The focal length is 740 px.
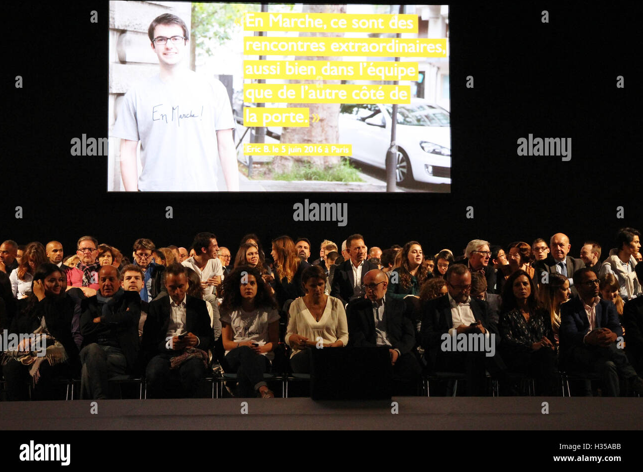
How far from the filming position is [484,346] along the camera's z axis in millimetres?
4408

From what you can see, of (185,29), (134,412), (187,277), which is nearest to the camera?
(134,412)

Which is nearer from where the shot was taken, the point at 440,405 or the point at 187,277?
the point at 440,405

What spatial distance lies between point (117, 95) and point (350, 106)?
7.32 ft

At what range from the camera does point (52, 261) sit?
586 cm

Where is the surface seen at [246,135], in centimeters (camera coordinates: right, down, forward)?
(-71, -96, 703)

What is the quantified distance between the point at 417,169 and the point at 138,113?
2.73m

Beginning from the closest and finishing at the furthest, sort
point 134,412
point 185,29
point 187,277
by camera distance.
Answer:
1. point 134,412
2. point 187,277
3. point 185,29

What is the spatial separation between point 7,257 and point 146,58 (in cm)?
231

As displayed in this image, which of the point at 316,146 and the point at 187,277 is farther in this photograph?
the point at 316,146

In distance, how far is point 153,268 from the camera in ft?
17.7

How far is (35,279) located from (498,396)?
9.32ft

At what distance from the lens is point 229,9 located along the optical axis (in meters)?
7.09

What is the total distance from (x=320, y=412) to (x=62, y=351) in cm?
181

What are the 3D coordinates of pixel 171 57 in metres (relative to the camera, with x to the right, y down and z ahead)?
(-1.42, -1.68, 6.95)

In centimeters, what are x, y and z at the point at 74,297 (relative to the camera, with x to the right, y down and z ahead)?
(-162, 40, 482)

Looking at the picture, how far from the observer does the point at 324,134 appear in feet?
23.1

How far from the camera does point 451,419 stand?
302 cm

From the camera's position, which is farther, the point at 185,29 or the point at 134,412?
the point at 185,29

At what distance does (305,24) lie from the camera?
7032 mm

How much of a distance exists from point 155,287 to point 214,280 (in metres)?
0.49

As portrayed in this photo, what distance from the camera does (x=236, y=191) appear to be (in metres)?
7.08
